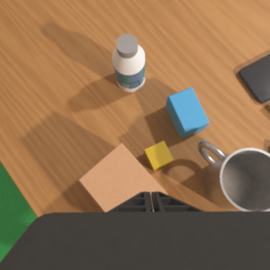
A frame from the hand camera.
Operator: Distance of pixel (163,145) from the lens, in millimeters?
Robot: 371 millimeters
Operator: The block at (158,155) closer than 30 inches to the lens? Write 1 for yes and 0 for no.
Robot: 1
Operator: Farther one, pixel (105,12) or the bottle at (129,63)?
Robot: pixel (105,12)
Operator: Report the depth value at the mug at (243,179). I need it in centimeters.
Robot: 38 centimeters
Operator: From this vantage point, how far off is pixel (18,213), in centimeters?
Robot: 128 centimeters
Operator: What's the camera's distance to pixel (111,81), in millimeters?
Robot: 435 millimeters
